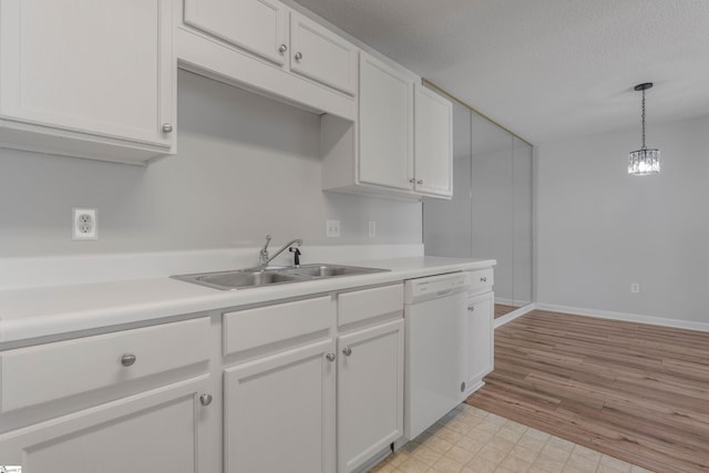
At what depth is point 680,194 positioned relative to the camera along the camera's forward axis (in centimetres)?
400

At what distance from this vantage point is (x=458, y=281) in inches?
79.0

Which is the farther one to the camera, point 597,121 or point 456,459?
point 597,121

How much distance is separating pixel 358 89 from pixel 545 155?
403 centimetres

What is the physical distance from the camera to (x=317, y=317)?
4.27 ft

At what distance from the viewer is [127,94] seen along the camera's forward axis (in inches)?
44.3

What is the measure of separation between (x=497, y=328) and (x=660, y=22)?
117 inches

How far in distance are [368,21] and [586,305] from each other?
4.47 metres

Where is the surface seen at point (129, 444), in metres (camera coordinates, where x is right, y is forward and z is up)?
(-0.56, 0.88, -0.52)

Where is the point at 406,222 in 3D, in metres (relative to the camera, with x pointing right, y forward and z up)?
(0.41, 2.78, 0.11)

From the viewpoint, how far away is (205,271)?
158 cm

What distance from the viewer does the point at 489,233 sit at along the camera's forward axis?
157 inches

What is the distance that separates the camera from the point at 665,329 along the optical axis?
3963 mm

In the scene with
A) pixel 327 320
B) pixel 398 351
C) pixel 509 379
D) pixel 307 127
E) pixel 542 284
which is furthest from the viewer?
pixel 542 284

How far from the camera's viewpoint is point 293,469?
123 centimetres

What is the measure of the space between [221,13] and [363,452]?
184 centimetres

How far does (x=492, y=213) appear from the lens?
13.4 ft

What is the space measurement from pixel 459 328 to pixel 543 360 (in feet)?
4.82

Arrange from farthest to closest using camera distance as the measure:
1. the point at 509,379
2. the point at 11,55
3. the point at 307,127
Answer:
the point at 509,379
the point at 307,127
the point at 11,55

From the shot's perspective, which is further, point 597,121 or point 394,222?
point 597,121

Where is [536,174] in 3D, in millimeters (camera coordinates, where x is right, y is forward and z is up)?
(2588, 5012, 881)

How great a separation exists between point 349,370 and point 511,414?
1271mm

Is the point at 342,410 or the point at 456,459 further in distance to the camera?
the point at 456,459
